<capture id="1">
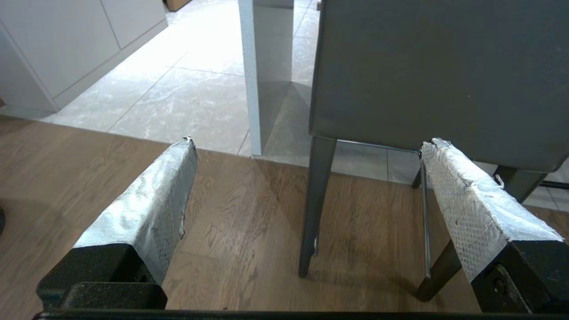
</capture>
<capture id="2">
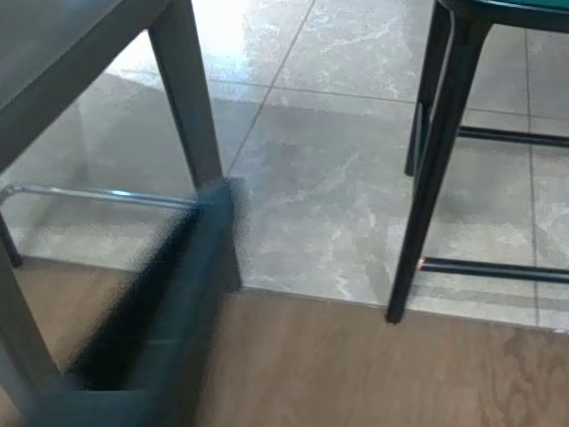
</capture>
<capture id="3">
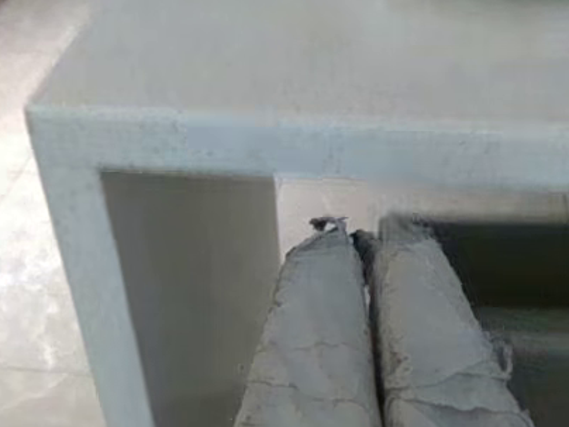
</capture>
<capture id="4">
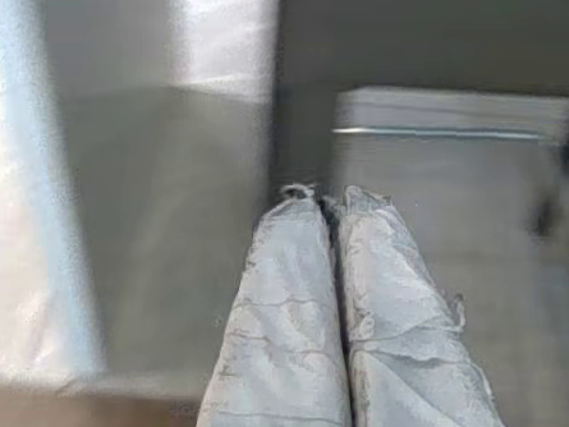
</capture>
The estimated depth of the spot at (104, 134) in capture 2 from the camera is 140 cm.
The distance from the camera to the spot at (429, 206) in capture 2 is 85 cm.
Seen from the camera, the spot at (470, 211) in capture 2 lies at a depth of 116 cm.
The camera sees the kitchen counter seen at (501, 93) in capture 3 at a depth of 54 cm.
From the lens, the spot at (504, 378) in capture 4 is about 100 cm away.
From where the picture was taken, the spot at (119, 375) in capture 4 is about 97 cm away.
